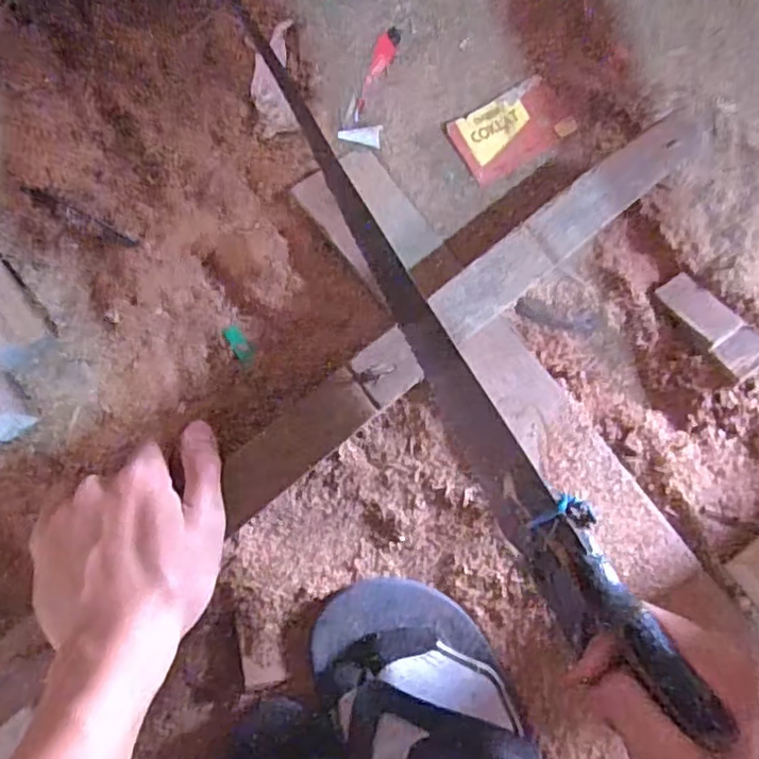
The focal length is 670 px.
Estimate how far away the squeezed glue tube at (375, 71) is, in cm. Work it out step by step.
Opposite edges: (393, 26), (369, 148)
Real span ~ 9.1 cm
Span in pixels = sqrt((393 - 369)**2 + (148 - 26)**2) = 124 px
Depth = focal length * real span / span in pixels = 670 * 9.1 / 124 = 49.2 cm
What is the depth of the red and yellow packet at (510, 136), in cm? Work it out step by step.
Opposite edges: (460, 157), (562, 102)
Real span ~ 8.6 cm
Span in pixels = sqrt((562 - 460)**2 + (157 - 102)**2) = 116 px
Depth = focal length * real span / span in pixels = 670 * 8.6 / 116 = 49.7 cm
